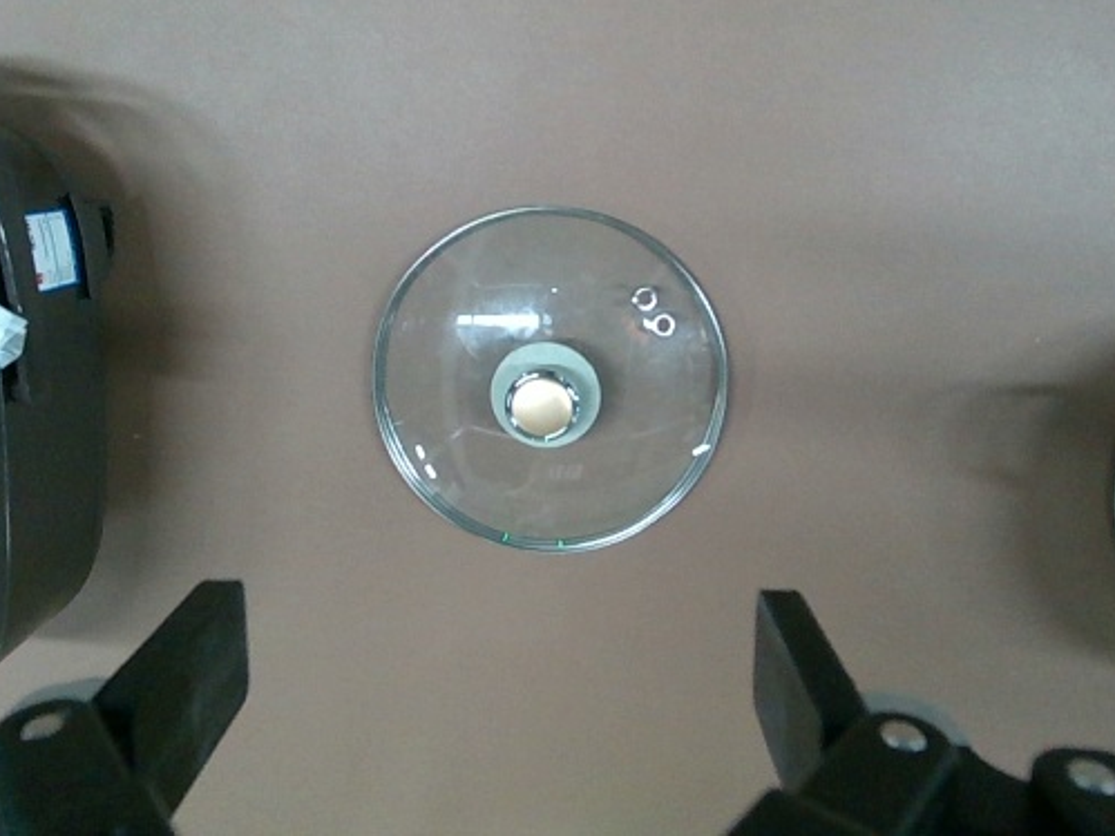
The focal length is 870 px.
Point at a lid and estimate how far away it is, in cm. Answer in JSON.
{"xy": [553, 361], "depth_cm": 54.6}
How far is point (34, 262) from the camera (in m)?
0.47
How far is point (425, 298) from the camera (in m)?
0.58
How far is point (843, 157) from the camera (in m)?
0.55
